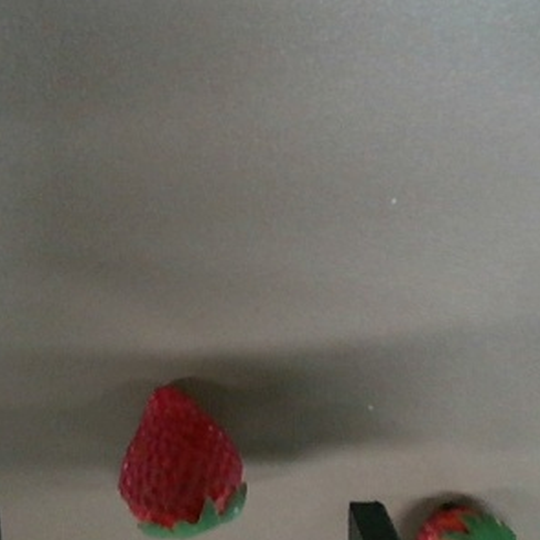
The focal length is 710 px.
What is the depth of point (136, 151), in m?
0.164
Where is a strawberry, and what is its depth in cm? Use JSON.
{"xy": [183, 487], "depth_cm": 17.0}
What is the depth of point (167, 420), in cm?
18.0
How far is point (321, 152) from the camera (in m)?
0.165
